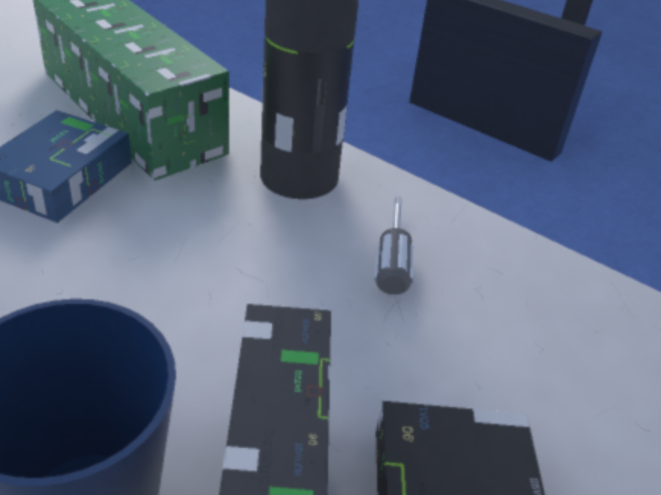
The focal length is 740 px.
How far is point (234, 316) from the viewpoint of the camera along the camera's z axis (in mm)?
442

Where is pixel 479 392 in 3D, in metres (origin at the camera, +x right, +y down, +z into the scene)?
(0.081, 0.080, 0.415)

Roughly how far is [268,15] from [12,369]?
272 millimetres

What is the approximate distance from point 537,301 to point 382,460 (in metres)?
0.176

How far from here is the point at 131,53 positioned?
0.538 metres

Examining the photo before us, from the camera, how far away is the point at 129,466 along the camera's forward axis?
26.2cm

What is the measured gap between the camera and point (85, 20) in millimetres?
577

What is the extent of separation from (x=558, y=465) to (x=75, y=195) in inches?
13.62

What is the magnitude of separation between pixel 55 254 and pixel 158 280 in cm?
7.3

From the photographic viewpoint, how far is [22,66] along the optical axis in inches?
26.00

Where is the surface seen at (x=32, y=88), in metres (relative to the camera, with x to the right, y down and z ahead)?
(-0.262, -0.140, 0.630)

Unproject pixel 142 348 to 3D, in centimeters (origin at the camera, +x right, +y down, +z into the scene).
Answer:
(-8.0, 4.3, 31.0)

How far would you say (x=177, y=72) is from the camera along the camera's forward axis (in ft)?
1.710

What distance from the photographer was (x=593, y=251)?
194.2 centimetres

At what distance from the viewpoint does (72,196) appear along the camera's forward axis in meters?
0.498

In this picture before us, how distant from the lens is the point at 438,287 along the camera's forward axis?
478 mm
